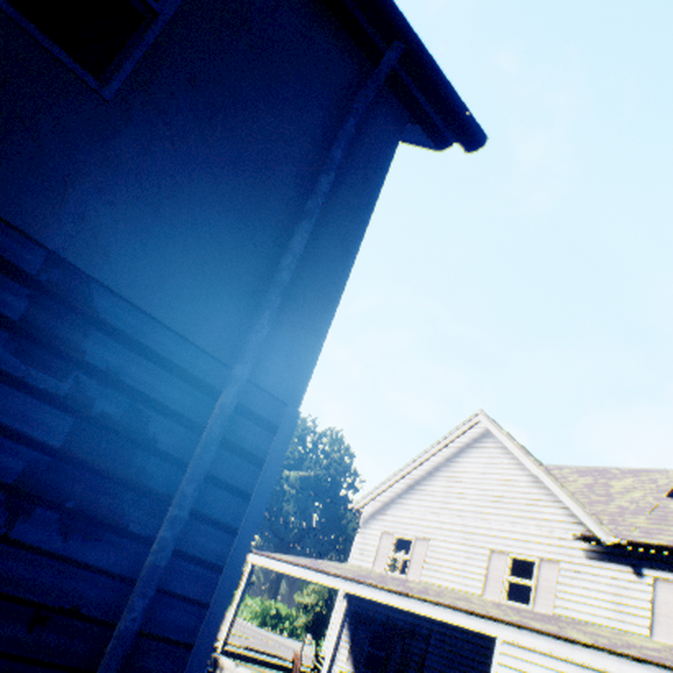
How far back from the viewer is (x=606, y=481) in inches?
801

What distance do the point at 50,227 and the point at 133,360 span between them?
2.74 ft

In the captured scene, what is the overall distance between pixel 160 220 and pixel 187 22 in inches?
57.2

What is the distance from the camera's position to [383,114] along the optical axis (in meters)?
5.01

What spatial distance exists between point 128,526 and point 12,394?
3.08ft

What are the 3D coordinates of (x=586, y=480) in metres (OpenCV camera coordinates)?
(9.92, 5.76, 20.94)

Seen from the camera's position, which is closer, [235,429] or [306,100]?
[235,429]

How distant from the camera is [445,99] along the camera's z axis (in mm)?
5051

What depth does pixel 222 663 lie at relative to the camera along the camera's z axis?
14.3m

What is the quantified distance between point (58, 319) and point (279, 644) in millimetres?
56180

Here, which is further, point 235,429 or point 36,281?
point 235,429

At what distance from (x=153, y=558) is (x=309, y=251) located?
242 centimetres

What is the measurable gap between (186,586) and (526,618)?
491 inches

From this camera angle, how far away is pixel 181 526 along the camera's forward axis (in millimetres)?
2920

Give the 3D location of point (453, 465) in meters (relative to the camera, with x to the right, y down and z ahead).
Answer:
(4.67, 5.21, 20.99)

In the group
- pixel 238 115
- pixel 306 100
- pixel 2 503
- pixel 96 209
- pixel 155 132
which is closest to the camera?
pixel 2 503

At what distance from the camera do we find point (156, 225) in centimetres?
325

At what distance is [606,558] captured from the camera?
50.7 ft

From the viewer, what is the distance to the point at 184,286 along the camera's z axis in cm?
332

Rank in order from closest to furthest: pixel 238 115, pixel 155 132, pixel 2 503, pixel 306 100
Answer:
pixel 2 503, pixel 155 132, pixel 238 115, pixel 306 100

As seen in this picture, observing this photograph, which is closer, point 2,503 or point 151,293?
point 2,503

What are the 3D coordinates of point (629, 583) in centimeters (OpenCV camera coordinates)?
(823, 699, 1470)

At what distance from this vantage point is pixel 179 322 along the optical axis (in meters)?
3.26
